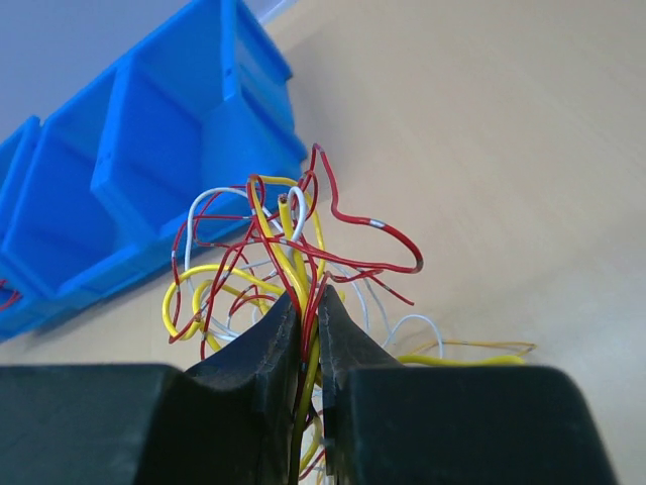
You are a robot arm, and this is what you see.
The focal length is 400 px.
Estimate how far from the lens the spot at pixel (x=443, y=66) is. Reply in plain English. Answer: From the lens, the spot at pixel (x=443, y=66) is about 351 mm away.
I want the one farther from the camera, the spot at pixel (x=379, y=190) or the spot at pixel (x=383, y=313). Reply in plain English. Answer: From the camera's viewpoint, the farther of the spot at pixel (x=379, y=190) and the spot at pixel (x=383, y=313) is the spot at pixel (x=379, y=190).
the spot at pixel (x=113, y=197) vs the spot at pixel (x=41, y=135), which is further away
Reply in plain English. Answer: When the spot at pixel (x=113, y=197) and the spot at pixel (x=41, y=135) are compared by camera distance, the farther is the spot at pixel (x=41, y=135).
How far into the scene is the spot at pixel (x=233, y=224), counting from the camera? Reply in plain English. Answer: The distance from the camera to the spot at pixel (x=233, y=224) is 363 mm.
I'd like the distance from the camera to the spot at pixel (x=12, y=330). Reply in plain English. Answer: The estimated depth of the spot at pixel (x=12, y=330) from the camera is 454 mm.
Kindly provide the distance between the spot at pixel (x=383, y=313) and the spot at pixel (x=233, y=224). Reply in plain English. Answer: The estimated distance from the spot at pixel (x=233, y=224) to the spot at pixel (x=383, y=313) is 165 mm.
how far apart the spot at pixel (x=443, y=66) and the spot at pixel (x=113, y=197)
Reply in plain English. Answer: The spot at pixel (x=443, y=66) and the spot at pixel (x=113, y=197) sit about 311 mm from each other.
